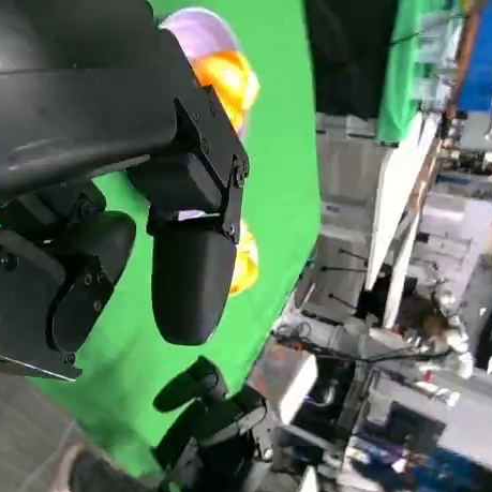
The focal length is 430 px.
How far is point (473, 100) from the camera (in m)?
0.931
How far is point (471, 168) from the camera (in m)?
3.865
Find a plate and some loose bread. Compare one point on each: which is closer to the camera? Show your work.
Plate: pixel (196, 25), depth: about 39.3 cm
Loose bread: pixel (243, 269), depth: about 53.6 cm
Depths: 39.3 < 53.6
Closer: plate
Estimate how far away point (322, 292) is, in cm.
298.8
